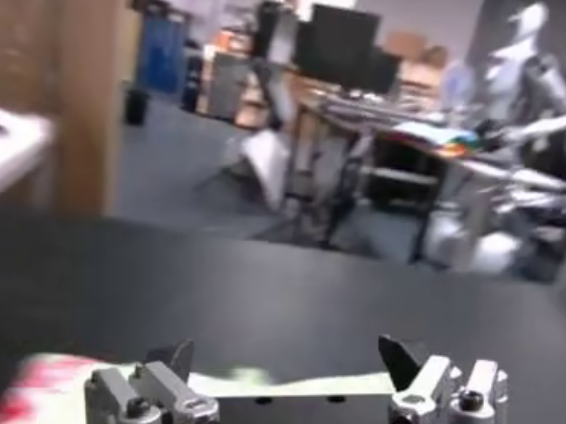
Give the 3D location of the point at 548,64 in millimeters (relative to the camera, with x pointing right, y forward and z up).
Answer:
(1313, 2532, 726)

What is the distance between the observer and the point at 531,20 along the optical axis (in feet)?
8.812

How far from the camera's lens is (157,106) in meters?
6.227

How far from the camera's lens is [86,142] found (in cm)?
107.5

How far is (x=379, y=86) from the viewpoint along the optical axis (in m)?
4.075

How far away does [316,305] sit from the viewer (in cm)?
52.1

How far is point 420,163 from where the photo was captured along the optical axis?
4078mm

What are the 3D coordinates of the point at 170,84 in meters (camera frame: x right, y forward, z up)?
(-1.584, 7.043, 1.775)

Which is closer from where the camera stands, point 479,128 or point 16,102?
point 16,102

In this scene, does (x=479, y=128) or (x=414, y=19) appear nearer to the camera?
(x=479, y=128)

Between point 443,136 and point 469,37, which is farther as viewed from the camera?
point 469,37

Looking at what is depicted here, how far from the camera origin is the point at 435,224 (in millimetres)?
2995

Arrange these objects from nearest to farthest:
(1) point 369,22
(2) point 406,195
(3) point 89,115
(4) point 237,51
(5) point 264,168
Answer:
(3) point 89,115
(1) point 369,22
(5) point 264,168
(2) point 406,195
(4) point 237,51

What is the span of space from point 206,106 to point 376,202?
116.25 inches

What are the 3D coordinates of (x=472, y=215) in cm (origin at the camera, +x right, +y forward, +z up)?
(68.8, 184.5, -1.5)

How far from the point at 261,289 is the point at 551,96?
258.1 centimetres

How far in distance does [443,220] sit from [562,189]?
1276 millimetres

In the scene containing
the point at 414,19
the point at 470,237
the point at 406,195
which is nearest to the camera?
the point at 470,237

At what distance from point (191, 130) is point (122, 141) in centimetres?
108.1

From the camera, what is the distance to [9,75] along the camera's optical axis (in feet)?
4.169

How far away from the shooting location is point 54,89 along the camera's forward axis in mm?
1318

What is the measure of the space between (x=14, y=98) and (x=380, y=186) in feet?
10.672

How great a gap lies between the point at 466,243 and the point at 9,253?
5.509 feet
